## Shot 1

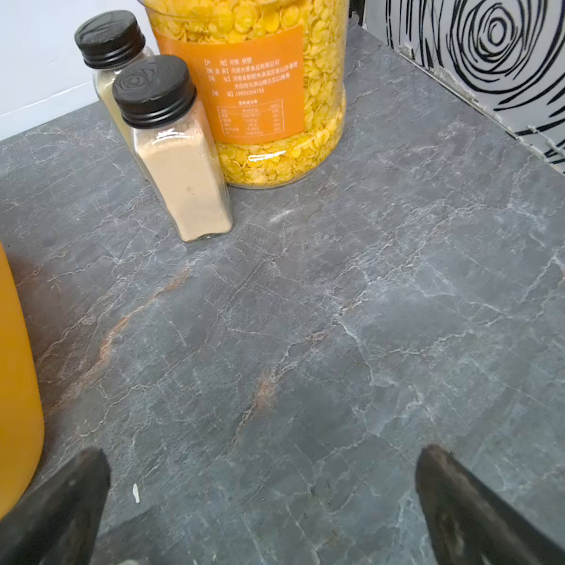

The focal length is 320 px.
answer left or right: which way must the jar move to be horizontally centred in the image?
right
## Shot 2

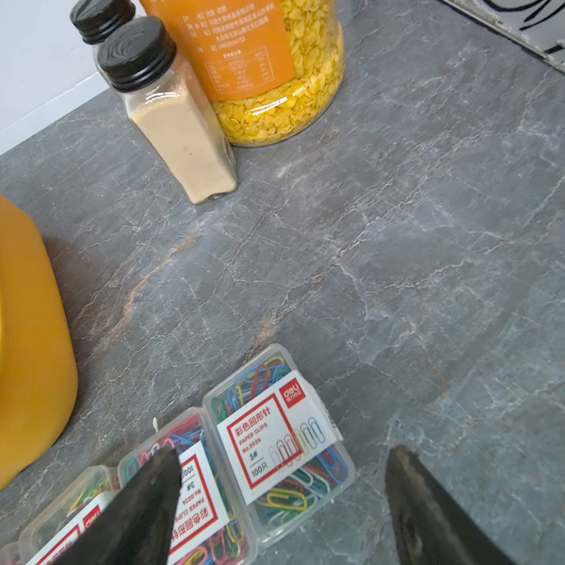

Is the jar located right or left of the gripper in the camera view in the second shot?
left
